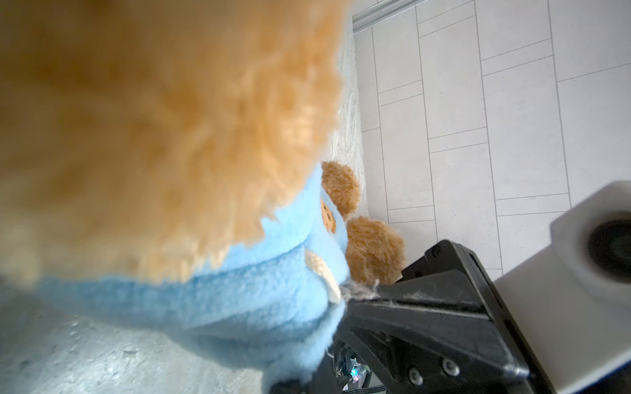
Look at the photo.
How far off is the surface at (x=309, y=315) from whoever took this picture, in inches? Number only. 2.7
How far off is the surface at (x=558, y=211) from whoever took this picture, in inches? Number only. 22.0
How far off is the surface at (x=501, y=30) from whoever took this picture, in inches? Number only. 24.5
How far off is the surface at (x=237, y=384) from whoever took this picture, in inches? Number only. 6.8
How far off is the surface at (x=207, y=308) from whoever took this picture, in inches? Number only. 2.1
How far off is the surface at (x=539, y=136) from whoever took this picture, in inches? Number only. 22.9
